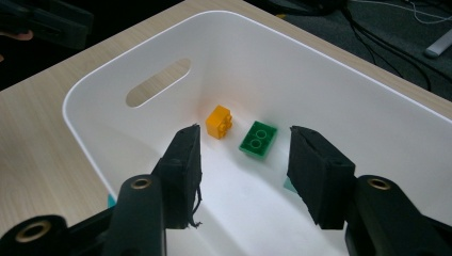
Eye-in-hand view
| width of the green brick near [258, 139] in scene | 3.0 centimeters |
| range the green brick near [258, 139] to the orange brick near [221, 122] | 5.1 centimeters |
